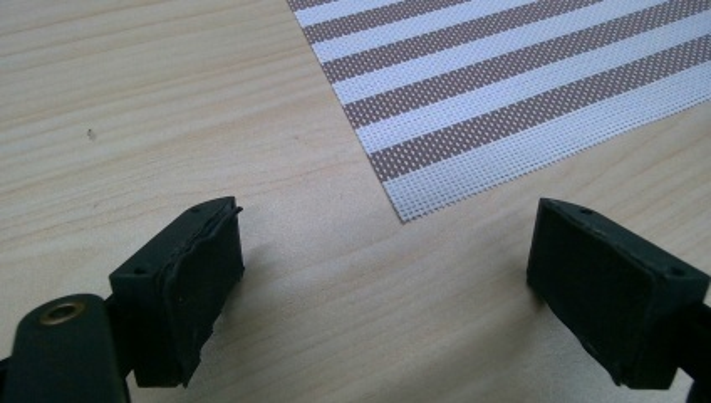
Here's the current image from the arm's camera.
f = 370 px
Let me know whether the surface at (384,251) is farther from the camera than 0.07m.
Yes.
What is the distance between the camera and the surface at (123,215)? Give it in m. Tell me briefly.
It's 0.110m away.
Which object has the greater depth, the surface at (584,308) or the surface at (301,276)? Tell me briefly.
That's the surface at (301,276).
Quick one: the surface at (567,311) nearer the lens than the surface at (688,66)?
Yes.
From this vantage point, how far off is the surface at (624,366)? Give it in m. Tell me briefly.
Its depth is about 0.061m.
